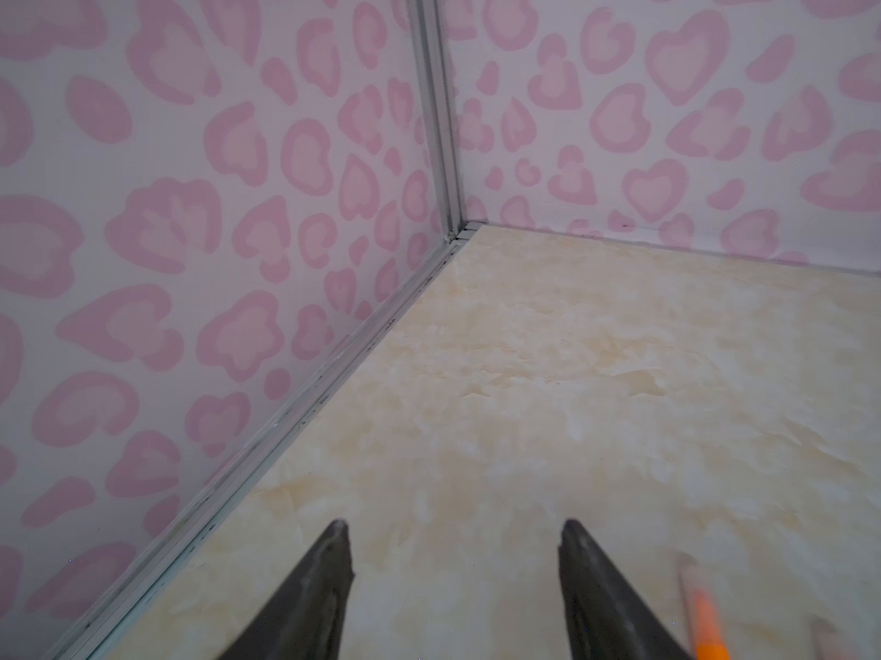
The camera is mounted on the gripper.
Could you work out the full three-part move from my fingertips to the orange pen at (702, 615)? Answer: right 14.3 centimeters, then down 14.0 centimeters, then forward 5.5 centimeters
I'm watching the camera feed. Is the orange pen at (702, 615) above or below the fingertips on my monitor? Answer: below
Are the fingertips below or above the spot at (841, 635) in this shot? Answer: above
